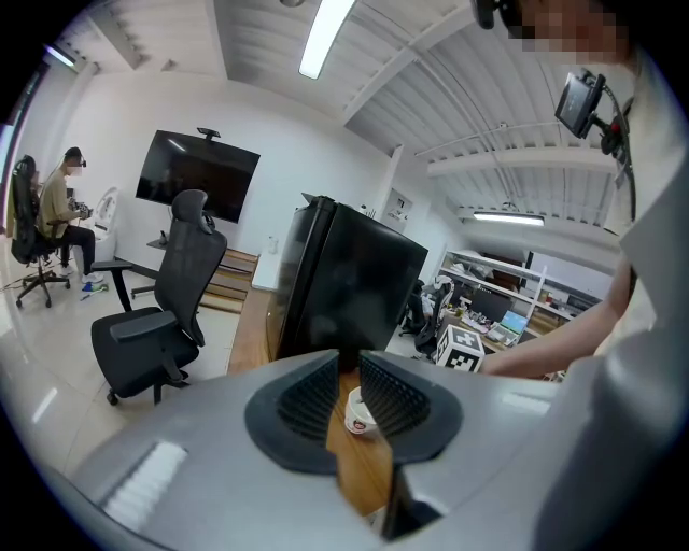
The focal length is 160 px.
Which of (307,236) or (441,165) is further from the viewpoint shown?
(441,165)

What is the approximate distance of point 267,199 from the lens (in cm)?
168.2

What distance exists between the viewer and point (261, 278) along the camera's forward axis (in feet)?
3.21

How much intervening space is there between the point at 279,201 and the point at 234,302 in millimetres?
1293

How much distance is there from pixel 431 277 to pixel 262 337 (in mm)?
3472

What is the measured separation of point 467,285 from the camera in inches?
122.24

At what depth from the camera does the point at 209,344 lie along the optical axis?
3.395 ft

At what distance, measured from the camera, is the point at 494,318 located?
185.4 centimetres

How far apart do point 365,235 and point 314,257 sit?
0.13 metres

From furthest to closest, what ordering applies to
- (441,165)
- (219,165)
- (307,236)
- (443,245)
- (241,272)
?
(443,245), (441,165), (241,272), (219,165), (307,236)

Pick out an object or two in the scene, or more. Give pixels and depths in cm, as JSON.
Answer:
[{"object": "cup", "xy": [357, 419], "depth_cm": 27.0}]

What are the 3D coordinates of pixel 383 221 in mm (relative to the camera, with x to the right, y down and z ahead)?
(522, -738, 2212)

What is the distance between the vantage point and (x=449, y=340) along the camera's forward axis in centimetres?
23.3

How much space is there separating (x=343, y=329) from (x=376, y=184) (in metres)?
2.35

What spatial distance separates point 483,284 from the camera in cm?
261.3

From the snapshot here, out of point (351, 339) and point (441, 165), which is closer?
point (351, 339)

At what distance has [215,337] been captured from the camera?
44.87 inches

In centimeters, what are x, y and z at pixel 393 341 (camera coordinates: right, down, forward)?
(72.1, 106.5, 235.7)
